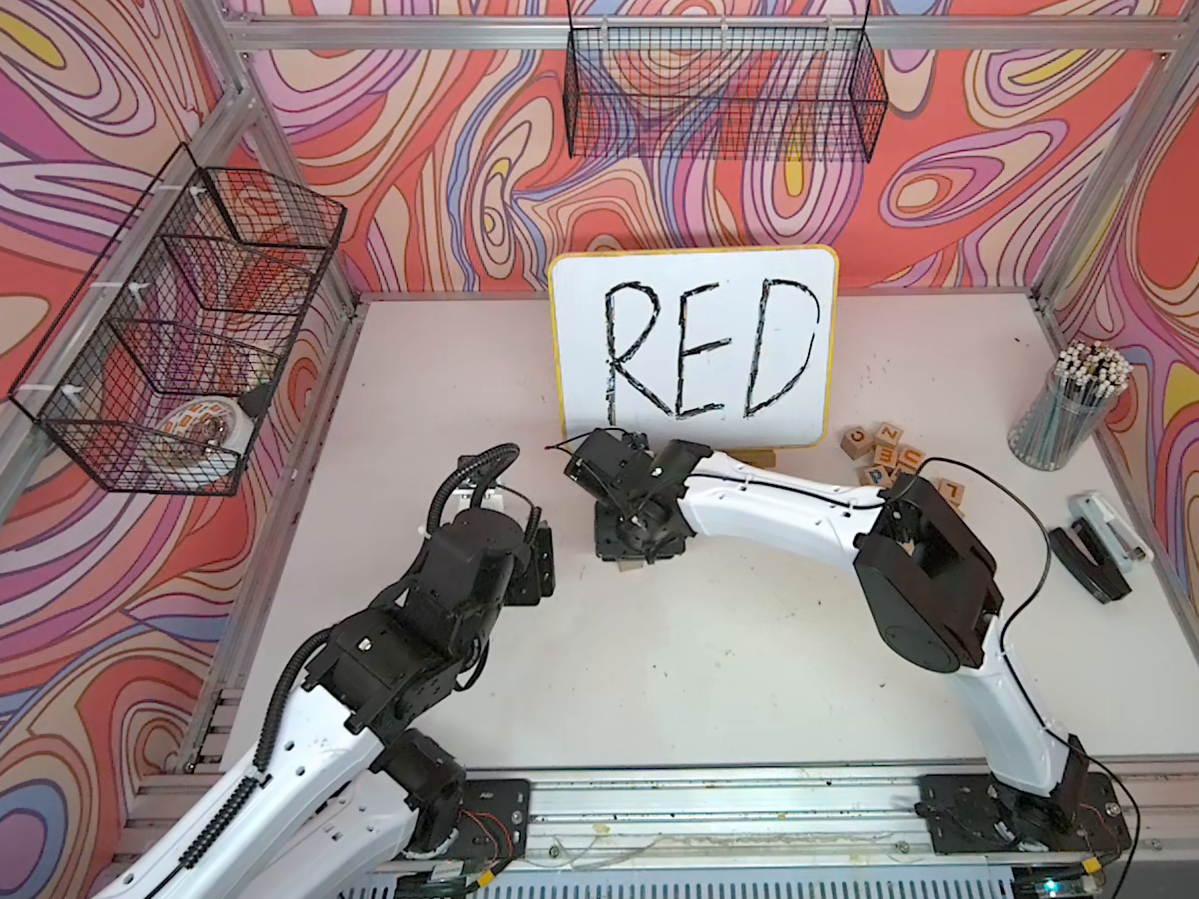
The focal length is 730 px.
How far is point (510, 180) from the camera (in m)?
1.10
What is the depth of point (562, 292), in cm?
87.6
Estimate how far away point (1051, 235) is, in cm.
118.6
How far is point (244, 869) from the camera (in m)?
0.45
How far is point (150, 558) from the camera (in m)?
0.80
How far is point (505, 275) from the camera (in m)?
1.24
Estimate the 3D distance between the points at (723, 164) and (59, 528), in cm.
89.1
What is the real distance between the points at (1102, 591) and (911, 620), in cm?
50.5
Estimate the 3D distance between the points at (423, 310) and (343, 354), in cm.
14.8
